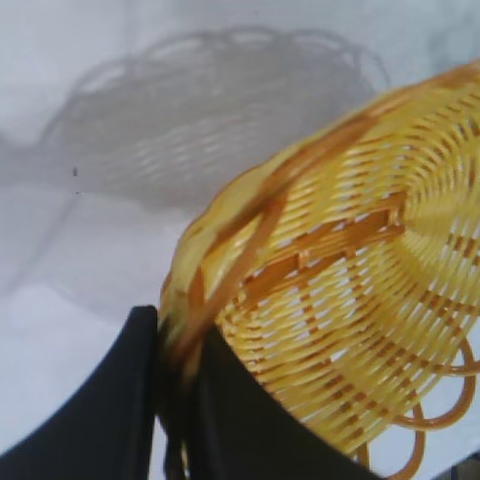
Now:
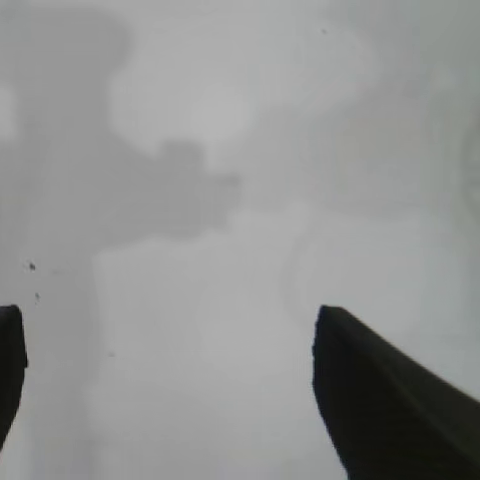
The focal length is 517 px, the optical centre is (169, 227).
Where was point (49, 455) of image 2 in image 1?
out of view
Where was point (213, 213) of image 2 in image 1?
out of view
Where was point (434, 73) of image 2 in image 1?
out of view
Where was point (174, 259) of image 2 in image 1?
out of view
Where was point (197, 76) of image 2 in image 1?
out of view
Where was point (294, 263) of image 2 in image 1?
out of view
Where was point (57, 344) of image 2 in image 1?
out of view
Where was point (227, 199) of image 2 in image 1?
out of view
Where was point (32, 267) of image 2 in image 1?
out of view
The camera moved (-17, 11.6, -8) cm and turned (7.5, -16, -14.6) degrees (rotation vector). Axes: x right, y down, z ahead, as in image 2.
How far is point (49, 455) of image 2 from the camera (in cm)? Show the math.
Match in image 1: out of view, so can't triangulate
Estimated depth ≈ 34.2 cm
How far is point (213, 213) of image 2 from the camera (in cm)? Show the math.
Match in image 1: out of view, so can't triangulate
Estimated depth ≈ 30.5 cm
